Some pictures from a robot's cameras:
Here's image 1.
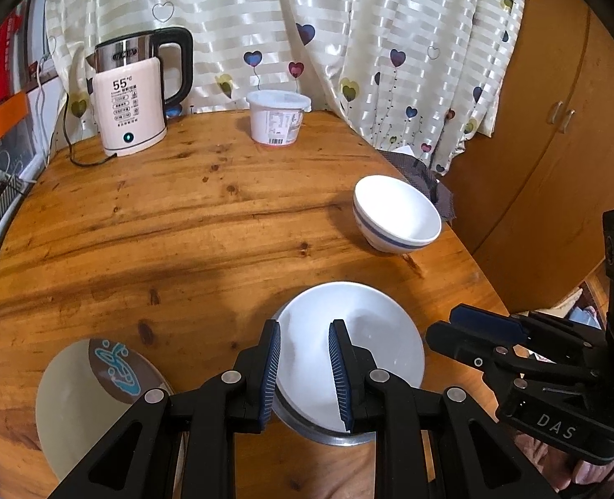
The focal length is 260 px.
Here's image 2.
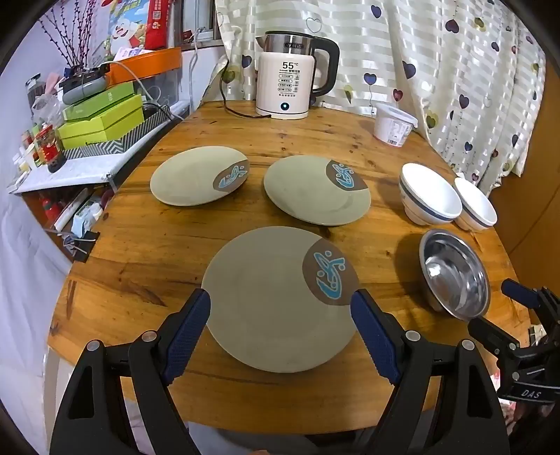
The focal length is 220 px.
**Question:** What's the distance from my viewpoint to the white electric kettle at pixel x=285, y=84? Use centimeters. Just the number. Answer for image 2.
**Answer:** 42.0

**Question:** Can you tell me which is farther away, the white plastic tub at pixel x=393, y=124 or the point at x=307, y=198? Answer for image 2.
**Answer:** white plastic tub at pixel x=393, y=124

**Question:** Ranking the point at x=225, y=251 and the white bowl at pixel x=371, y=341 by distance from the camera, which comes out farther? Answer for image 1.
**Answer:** point at x=225, y=251

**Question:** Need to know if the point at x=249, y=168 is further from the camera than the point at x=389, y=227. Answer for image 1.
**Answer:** Yes.

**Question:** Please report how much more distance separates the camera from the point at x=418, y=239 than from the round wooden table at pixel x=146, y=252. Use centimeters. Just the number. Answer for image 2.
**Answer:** 4.4

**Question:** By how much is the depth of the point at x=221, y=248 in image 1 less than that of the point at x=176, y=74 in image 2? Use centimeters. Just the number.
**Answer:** 25.5

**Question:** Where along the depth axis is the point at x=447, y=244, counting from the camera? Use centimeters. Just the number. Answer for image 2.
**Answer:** 22.3

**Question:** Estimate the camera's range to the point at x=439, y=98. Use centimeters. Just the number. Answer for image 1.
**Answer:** 70.5

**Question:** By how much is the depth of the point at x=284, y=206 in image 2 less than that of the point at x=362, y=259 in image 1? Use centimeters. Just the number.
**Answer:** 4.5

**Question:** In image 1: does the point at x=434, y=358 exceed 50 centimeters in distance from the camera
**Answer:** No.

